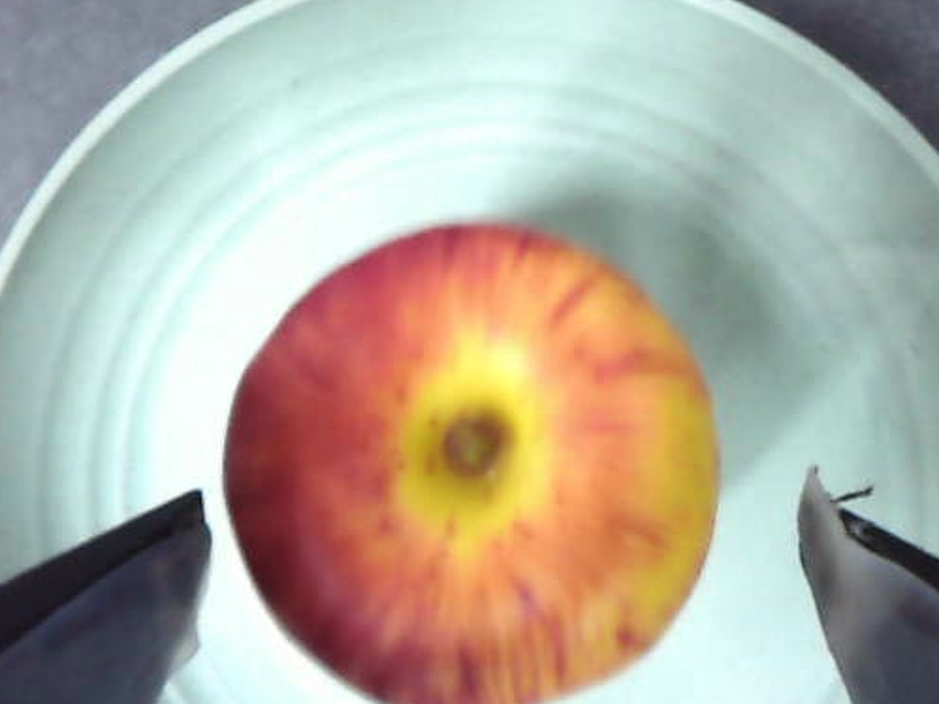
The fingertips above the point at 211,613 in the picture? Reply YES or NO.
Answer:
YES
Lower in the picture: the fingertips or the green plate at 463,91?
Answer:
the fingertips
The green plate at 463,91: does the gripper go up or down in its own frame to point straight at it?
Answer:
up
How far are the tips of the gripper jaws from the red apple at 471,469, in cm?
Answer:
roughly 3.1 centimetres
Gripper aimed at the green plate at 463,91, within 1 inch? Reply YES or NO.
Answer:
NO
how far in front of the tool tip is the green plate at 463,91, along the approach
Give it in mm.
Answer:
roughly 61 millimetres
